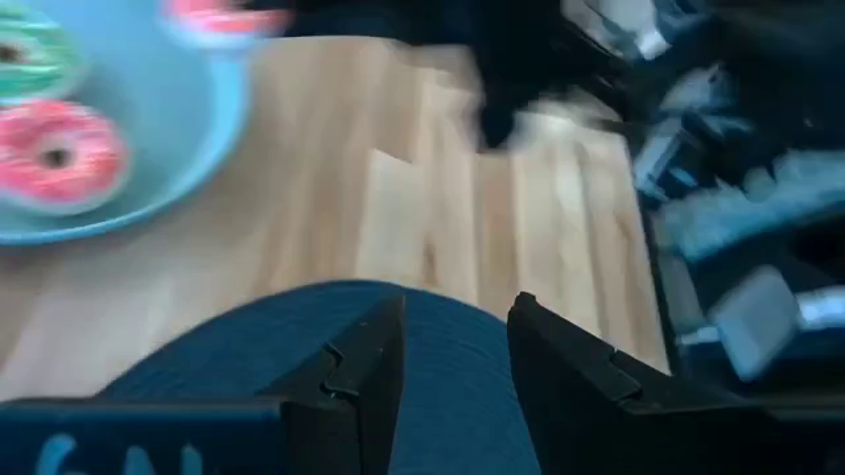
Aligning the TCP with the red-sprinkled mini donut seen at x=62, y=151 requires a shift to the left.
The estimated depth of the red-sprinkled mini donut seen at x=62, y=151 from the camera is 17.1 centimetres.
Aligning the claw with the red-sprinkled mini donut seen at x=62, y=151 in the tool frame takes 15.7 centimetres left and 3.2 centimetres up.
